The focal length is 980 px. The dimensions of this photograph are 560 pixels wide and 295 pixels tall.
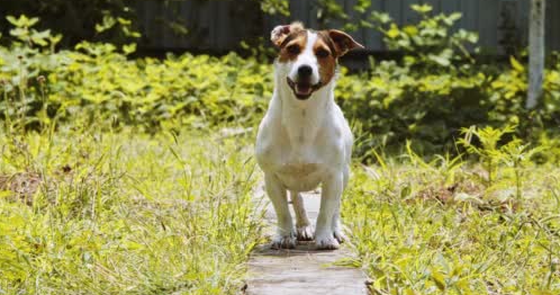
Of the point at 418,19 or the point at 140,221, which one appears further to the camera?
the point at 418,19

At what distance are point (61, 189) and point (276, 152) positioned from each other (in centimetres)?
102

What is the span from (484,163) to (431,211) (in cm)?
113

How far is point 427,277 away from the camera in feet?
10.8

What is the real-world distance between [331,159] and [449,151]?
3.25 m

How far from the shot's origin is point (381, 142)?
7.15 metres

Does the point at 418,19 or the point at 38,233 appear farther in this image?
the point at 418,19

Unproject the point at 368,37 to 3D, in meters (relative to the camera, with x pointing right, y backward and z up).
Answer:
(0.99, -11.01, 1.23)

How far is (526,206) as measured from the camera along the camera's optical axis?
4.82 m

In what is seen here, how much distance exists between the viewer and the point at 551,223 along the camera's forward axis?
449 cm

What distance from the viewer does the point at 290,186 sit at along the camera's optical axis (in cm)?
409

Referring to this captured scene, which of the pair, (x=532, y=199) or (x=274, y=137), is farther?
(x=532, y=199)

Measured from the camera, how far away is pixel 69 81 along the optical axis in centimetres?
784

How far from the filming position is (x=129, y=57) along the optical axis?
1056 centimetres

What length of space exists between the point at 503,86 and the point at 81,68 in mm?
3418

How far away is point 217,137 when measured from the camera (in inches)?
273

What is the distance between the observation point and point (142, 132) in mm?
7338

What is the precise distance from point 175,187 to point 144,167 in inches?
19.7

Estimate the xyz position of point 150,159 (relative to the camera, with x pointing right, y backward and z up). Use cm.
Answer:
(-76, -575, -7)

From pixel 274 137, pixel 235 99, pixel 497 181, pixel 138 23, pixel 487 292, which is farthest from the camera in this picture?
pixel 138 23

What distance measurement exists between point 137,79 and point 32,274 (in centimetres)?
472

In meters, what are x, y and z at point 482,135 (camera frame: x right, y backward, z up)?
(0.99, -4.77, 0.06)

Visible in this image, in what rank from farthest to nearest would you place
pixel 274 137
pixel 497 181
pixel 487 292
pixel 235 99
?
pixel 235 99, pixel 497 181, pixel 274 137, pixel 487 292
